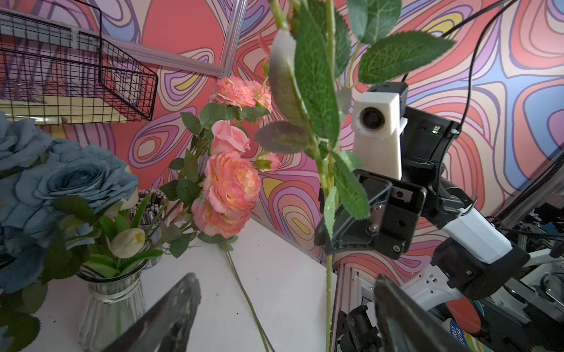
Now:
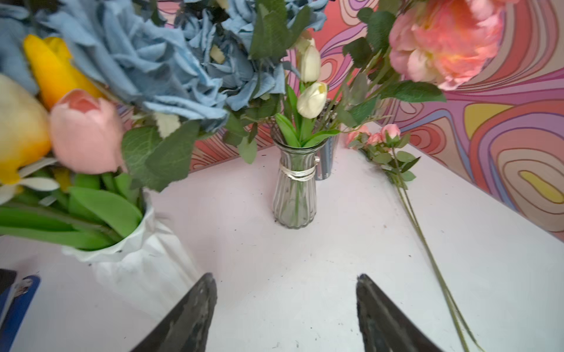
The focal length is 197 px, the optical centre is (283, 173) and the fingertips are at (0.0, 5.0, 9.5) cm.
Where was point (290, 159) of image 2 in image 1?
[106, 285]
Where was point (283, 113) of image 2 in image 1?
[95, 253]
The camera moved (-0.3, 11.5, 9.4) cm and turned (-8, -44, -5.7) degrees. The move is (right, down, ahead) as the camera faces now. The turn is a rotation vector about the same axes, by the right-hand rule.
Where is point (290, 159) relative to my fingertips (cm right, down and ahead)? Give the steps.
In image 1: (106, 285)
Lens distortion: small, but non-square pixels can throw off triangulation
Estimated depth ≈ 32.6 cm
Right of the camera ≈ 1.3 cm
Down from the camera ≈ -2.2 cm
From the fingertips = (right, down, depth) − fingertips = (1.3, -2.2, 32.6) − (0.0, 5.0, 9.5) = (1.3, -7.2, 23.1) cm
Is that point where the fingertips would close? no
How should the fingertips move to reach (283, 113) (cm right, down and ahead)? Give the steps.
In image 1: (95, 253)
Lens distortion: small, but non-square pixels can throw off triangulation
Estimated depth ≈ 28.6 cm
Right of the camera ≈ 0.1 cm
Down from the camera ≈ -8.1 cm
From the fingertips = (right, down, depth) − fingertips = (0.1, -8.1, 28.6) − (0.0, 5.0, 9.5) = (0.1, -13.1, 19.1) cm
Is that point where the fingertips would close? no
